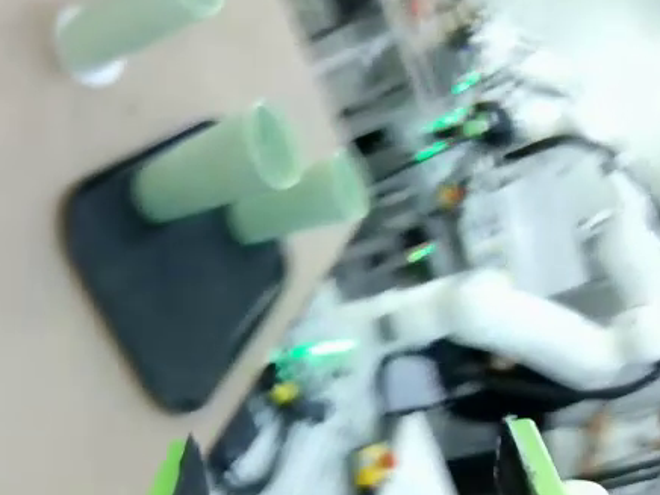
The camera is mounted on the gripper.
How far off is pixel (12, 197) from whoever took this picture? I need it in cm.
~42.1 centimetres

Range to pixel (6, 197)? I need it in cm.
~41.6 centimetres

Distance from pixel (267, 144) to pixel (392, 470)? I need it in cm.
~86.7 centimetres

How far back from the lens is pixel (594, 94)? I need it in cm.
~474.7 centimetres

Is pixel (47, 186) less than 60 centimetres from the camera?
yep

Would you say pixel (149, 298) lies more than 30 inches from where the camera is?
nope

